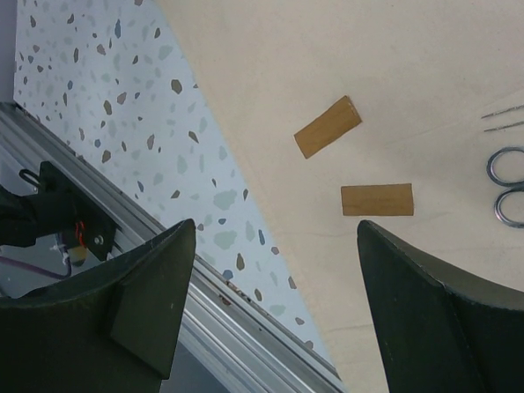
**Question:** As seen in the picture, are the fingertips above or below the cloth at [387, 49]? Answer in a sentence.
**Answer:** In the picture, the fingertips are below the cloth at [387, 49].

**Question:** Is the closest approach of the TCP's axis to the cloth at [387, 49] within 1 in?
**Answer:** No

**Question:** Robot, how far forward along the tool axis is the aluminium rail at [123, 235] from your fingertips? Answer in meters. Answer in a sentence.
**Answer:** The along-axis distance from the fingertips to the aluminium rail at [123, 235] works out to 0.171 m.

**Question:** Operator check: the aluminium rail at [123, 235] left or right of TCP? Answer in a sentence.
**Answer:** For alignment with the aluminium rail at [123, 235], the direction of travel is left.

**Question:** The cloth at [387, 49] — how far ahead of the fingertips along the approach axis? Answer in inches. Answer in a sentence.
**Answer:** Only counting the approach direction, the cloth at [387, 49] is forward of the fingertip plane by 6.2 in.

